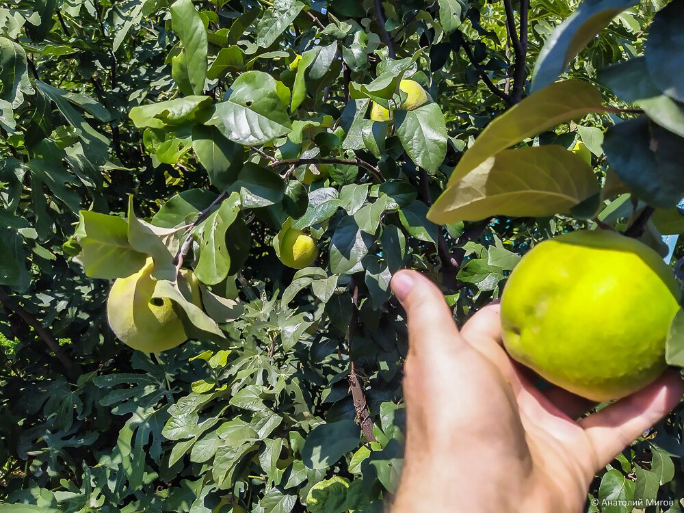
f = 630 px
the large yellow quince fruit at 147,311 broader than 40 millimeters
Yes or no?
Yes.
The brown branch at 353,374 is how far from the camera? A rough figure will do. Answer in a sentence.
The depth is 732 millimeters.
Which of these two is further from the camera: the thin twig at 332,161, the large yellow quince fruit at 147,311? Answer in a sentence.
The more distant is the thin twig.
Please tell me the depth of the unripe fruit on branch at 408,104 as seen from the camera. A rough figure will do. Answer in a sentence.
The depth is 618 millimeters.
